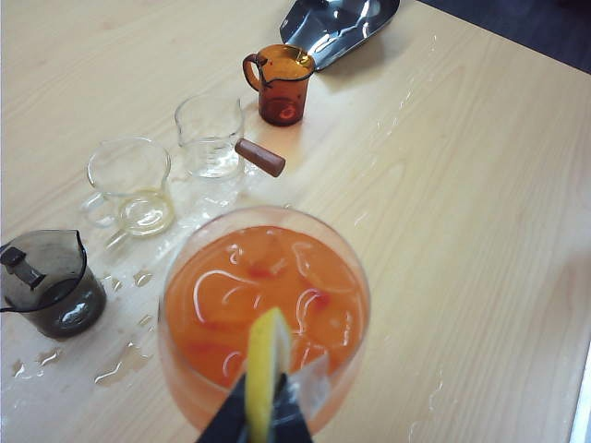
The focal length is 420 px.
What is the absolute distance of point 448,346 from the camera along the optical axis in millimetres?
334

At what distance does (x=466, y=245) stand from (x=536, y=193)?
0.115 m

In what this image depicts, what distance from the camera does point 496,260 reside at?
38.5 centimetres

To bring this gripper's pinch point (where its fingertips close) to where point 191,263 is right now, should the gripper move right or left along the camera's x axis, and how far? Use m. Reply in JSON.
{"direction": "left", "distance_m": 0.029}

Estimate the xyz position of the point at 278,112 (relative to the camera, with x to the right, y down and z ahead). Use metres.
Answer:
(-0.026, -0.116, 0.438)

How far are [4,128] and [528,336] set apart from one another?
20.21 inches

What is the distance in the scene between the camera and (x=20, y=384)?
28.4 cm

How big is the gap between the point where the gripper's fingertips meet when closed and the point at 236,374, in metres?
0.037

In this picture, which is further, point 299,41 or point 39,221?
point 299,41

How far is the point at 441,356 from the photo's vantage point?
1.079 feet

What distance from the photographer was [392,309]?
0.347 m

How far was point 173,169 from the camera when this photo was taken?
40.3 centimetres

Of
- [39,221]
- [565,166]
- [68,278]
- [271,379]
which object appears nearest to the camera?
[271,379]

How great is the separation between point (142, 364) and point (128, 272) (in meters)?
0.076

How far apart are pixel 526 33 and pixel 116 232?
2316 mm

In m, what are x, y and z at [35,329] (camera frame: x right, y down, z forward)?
(-0.194, 0.078, 0.305)

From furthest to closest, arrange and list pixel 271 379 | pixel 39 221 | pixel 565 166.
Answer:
pixel 565 166 → pixel 39 221 → pixel 271 379

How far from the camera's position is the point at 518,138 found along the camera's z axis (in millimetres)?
483

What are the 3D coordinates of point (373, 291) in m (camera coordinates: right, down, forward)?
(0.059, 0.058, 0.354)

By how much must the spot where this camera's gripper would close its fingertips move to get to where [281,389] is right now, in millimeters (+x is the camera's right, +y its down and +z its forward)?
(5, -3, -6)

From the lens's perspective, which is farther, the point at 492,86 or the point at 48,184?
the point at 492,86

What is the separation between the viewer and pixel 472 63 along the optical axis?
0.558m

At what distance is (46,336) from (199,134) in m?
0.226

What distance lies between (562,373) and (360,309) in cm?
27.7

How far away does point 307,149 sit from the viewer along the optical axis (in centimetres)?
43.7

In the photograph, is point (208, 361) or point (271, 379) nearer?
point (271, 379)

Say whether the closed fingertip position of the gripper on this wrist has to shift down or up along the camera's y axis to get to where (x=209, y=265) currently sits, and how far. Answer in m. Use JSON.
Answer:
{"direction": "up", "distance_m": 0.023}
